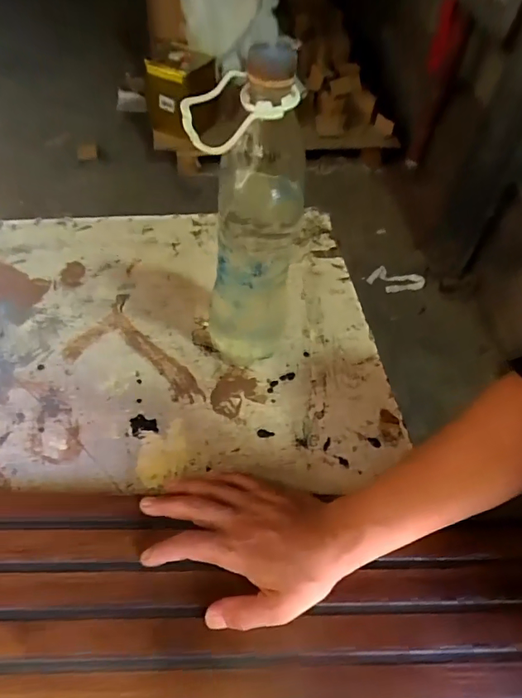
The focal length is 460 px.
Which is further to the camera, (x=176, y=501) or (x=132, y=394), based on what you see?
(x=132, y=394)

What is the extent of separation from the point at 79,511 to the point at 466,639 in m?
0.32

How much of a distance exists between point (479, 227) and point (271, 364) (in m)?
1.64

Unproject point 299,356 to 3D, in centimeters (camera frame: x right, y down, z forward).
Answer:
(4.4, 0.8, 52.1)

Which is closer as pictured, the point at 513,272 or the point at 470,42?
the point at 513,272

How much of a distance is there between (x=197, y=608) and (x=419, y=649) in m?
0.17

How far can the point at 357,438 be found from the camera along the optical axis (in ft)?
1.51

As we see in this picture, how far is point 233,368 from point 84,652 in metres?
0.28

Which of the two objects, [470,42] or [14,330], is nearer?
[14,330]

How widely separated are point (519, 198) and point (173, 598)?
1.82 metres

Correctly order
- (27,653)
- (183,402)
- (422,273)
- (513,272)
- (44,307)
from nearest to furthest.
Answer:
(27,653) → (183,402) → (44,307) → (513,272) → (422,273)

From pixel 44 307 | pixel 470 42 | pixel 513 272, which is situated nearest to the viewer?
pixel 44 307

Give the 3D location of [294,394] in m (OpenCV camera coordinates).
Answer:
(0.035, 0.048, 0.486)

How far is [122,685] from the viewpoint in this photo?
1.037 feet

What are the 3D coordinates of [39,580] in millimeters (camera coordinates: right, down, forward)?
(-169, 177, 352)

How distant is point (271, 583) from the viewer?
329mm

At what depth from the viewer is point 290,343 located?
1.732 ft

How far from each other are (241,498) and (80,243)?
0.40 m

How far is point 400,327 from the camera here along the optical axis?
1793 millimetres

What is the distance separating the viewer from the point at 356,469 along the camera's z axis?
1.452 feet

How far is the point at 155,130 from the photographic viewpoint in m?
2.01

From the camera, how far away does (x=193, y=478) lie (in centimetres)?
41.4

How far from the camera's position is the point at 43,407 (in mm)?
451
